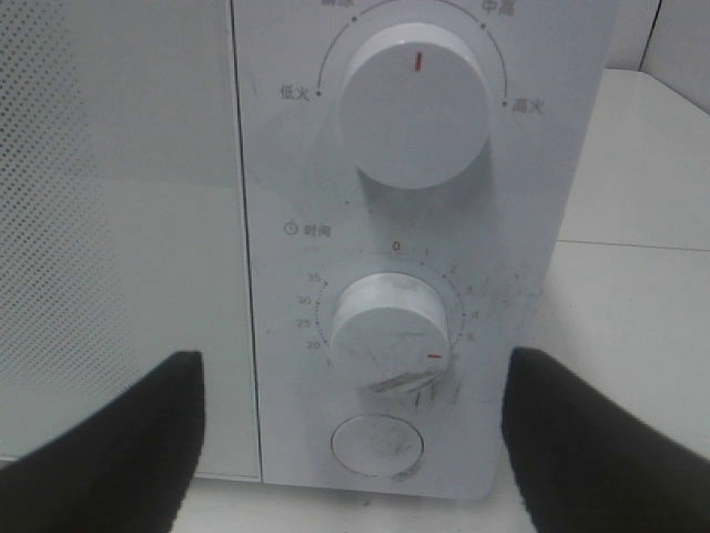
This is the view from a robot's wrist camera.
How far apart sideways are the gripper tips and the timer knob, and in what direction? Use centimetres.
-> Right 1.2 cm.
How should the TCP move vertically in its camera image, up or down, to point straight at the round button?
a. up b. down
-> b
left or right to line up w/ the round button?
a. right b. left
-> a
